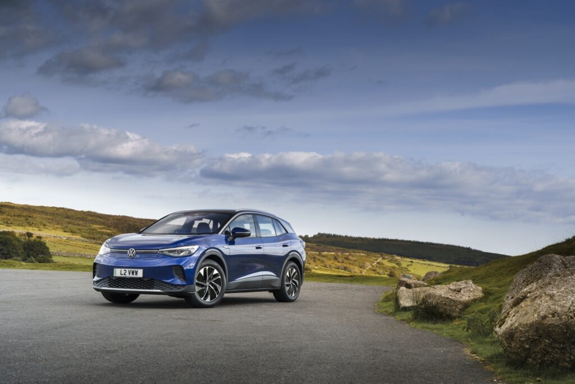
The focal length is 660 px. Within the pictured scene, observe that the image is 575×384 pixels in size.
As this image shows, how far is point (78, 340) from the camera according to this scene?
8391mm

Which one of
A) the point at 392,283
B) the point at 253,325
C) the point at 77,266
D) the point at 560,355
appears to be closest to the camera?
the point at 560,355

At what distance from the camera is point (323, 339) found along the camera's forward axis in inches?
368

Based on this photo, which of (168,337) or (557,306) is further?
(168,337)

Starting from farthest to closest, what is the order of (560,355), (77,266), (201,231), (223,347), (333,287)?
(77,266) → (333,287) → (201,231) → (223,347) → (560,355)

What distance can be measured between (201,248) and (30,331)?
4417 mm

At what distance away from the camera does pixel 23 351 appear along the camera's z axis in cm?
752

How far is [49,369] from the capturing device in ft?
21.5

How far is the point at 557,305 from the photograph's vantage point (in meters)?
6.71

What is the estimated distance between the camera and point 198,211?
1468 cm

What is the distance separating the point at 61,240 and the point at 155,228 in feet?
179

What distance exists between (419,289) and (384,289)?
34.5 ft

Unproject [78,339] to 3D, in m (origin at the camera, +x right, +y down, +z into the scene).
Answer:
(-2.69, 1.90, 8.48)

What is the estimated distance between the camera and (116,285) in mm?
12727

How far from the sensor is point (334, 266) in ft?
246

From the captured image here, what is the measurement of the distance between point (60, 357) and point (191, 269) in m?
5.44

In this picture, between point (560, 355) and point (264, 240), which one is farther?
point (264, 240)

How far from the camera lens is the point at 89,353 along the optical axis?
294 inches

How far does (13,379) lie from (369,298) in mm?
13402

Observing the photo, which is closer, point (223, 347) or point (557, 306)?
point (557, 306)

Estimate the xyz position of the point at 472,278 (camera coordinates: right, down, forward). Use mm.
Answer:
(4555, 2115, 16172)

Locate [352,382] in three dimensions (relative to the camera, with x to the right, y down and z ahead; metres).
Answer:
(0.64, 1.86, 6.43)

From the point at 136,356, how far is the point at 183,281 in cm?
513
